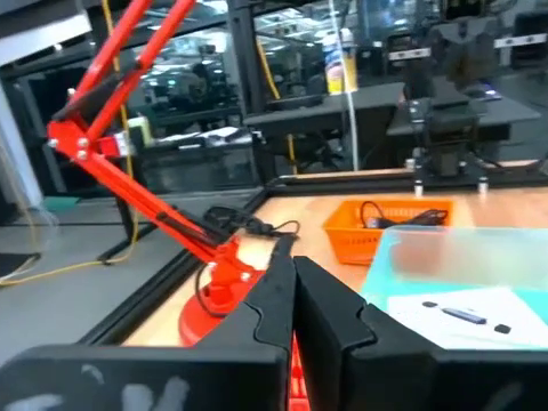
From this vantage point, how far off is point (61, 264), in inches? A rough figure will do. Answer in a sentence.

Seen from the camera, point (61, 264) lies at a depth of 109 inches.

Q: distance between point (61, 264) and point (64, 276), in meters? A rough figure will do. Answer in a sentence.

A string stretched from point (61, 264) to point (64, 276) would measure 0.25 meters.

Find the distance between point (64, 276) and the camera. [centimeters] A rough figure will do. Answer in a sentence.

Looking through the camera, point (64, 276) is about 258 centimeters away.

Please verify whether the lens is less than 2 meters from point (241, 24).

yep

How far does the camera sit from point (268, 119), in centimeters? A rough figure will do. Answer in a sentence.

In camera coordinates, point (268, 119) has a depth of 113 centimeters.

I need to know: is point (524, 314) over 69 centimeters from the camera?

nope

